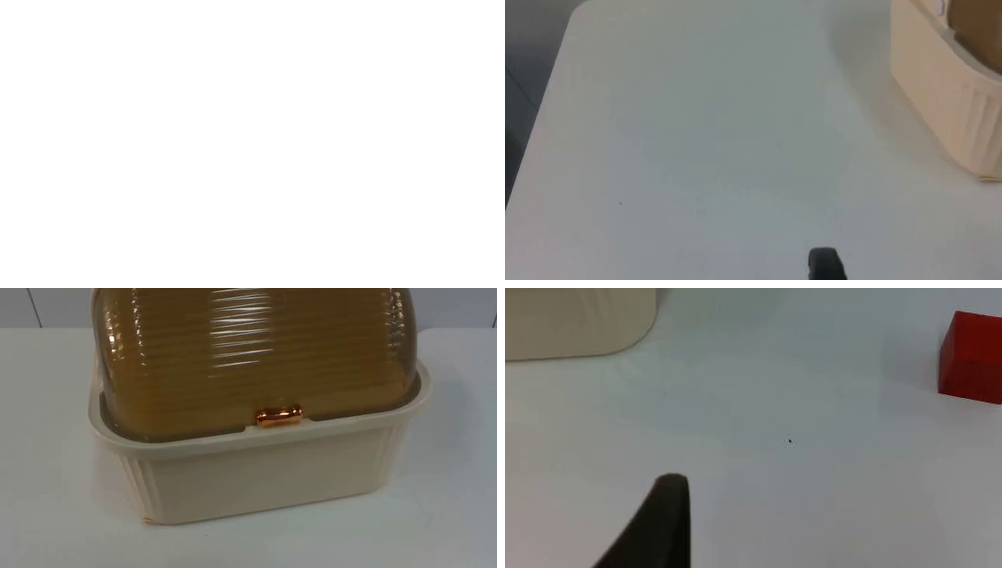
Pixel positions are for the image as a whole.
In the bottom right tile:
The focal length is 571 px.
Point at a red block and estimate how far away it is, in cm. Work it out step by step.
Position in the image: (977, 358)
Edge pixels: (972, 398), (985, 315)
Size in pixels = sqrt((985 - 972)**2 + (398 - 315)**2) = 84 px
True size ~ 6.7 cm
Depth = focal length * true size / size in pixels = 571 * 6.7 / 84 = 45.5 cm
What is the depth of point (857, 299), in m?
0.540
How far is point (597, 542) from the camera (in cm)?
39.7
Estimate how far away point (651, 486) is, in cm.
42.1
